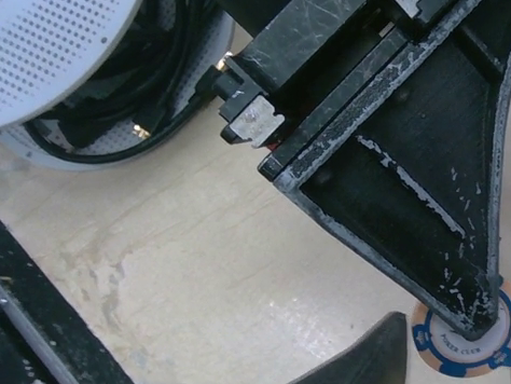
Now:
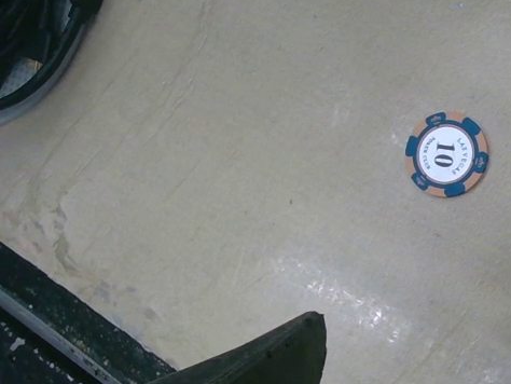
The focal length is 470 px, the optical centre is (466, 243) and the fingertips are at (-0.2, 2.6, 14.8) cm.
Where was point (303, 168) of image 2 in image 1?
[371, 299]
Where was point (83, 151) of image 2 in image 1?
[160, 219]
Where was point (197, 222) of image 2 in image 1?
[255, 318]
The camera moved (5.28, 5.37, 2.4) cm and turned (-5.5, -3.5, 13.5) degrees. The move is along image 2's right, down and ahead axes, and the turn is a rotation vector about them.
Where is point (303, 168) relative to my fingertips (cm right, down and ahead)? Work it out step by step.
Same point in image 1: (371, 299)
Lens distortion: small
Corrected for the turn = (371, 299) rotated by (5.5, 3.5, -13.5) degrees = (411, 271)
Parallax in x = 411 - 303 = 108 px
Pixels from centre = 411 - 466 = -55 px
Depth = (focal length × move right - pixels from centre × move ahead) / parallax = (470 × 5.28 - (-55) × 2.4) / 108 = (2481.6 - (-132)) / 108 = 2613.6 / 108 = 24.2 cm
Right of the camera = (x - centre x) × depth / focal length = (303 - 466) × 24.2 / 470 = -8.4 cm
Down from the camera = (y - centre y) × depth / focal length = (168 - 243) × 24.2 / 470 = -3.9 cm
Offset = (right, down, depth) - fingertips = (-8.4, -3.9, 24.2) - (-0.2, 2.6, 14.8) = (-8.2, -6.5, 9.4) cm
Would closing now pinch that exact spot? no
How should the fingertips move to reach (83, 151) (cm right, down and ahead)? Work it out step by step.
Same point in image 1: (160, 219)
Lens distortion: small
Corrected for the turn = (160, 219) rotated by (5.5, 3.5, -13.5) degrees = (196, 242)
Parallax in x = 196 - 83 = 113 px
Pixels from centre = 196 - 466 = -270 px
Depth = (focal length × move right - pixels from centre × move ahead) / parallax = (470 × 5.28 - (-270) × 2.4) / 113 = (2481.6 - (-648)) / 113 = 3129.6 / 113 = 27.7 cm
Right of the camera ≈ -22.9 cm
Down from the camera ≈ -5.5 cm
Offset = (right, down, depth) - fingertips = (-22.9, -5.5, 27.7) - (-0.2, 2.6, 14.8) = (-22.7, -8.1, 12.9) cm
Would closing now pinch that exact spot? no
